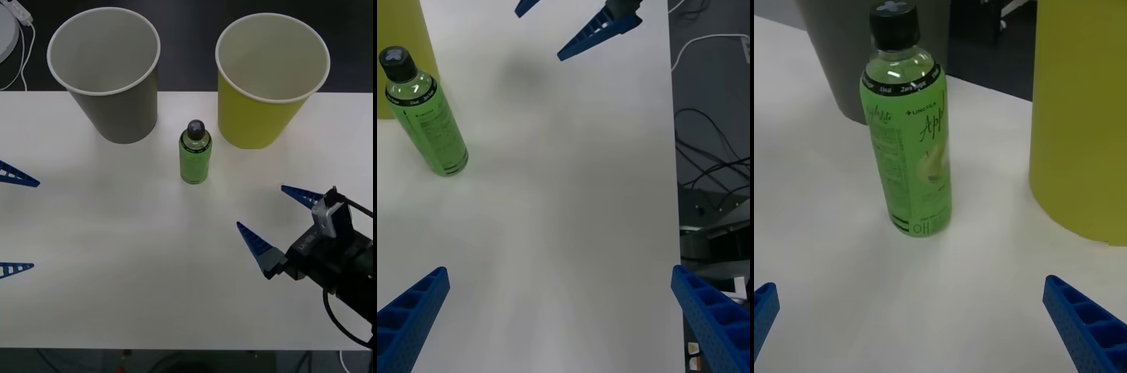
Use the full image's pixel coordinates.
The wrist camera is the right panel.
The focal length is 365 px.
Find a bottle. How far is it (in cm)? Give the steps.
Pixel: (910, 155)
Endpoints: (865, 120), (947, 116)
Apparent size = sqrt((947 - 865)**2 + (120 - 116)**2) = 82 px
Real size ~ 6.0 cm
Distance from the camera = focal length * real size / apparent size = 365 * 6.0 / 82 = 26.7 cm
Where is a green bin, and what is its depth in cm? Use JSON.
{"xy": [1087, 81], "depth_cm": 23.3}
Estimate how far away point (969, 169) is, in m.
0.41
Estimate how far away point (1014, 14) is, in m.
2.32
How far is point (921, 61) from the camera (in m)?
0.24
